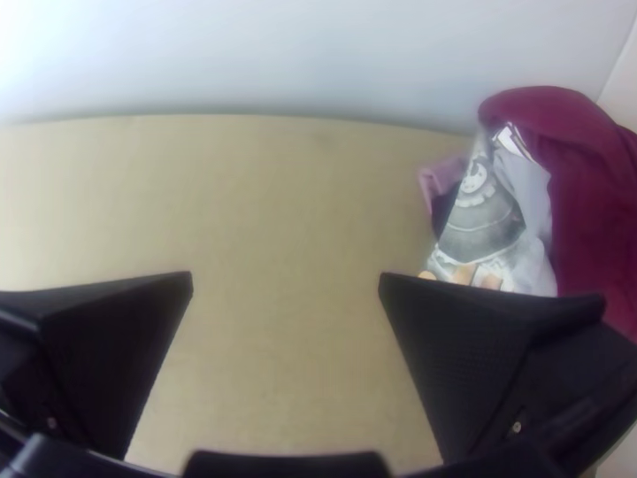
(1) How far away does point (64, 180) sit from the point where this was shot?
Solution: about 312 millimeters
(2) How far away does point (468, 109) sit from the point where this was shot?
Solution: about 483 millimeters
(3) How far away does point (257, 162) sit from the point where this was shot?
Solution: about 349 millimeters
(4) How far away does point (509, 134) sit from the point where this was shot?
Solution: about 226 millimeters
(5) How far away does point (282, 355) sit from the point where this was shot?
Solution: about 253 millimeters
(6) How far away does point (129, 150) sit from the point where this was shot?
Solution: about 343 millimeters
